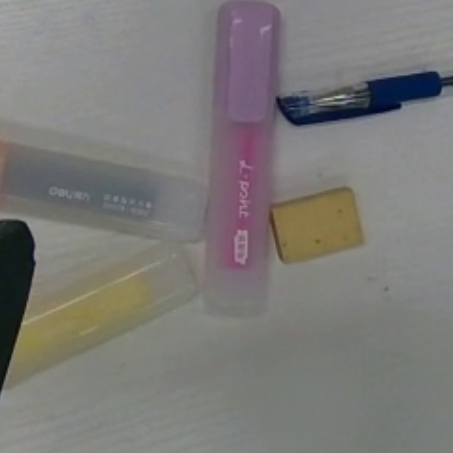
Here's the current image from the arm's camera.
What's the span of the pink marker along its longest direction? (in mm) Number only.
119
